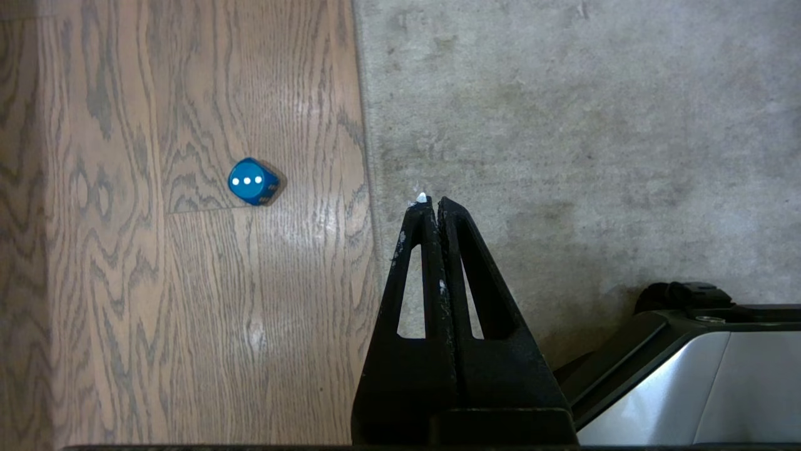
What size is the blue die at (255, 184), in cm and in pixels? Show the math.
Physical size ≈ 5.9 cm
Edge pixels: (233, 167), (271, 197)
Size in the image = √((271 − 233)² + (197 − 167)²) = 48 px
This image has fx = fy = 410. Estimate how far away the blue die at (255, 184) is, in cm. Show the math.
Depth = focal length × physical size ÷ size in the image = 410 × 5.9 ÷ 48 = 50.4 cm
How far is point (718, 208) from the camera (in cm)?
55.5
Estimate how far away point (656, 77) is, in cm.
55.5
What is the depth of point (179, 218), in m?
0.572
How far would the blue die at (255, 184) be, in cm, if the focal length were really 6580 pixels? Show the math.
Depth = focal length × physical size ÷ size in the image = 6580 × 5.9 ÷ 48 = 808.8 cm
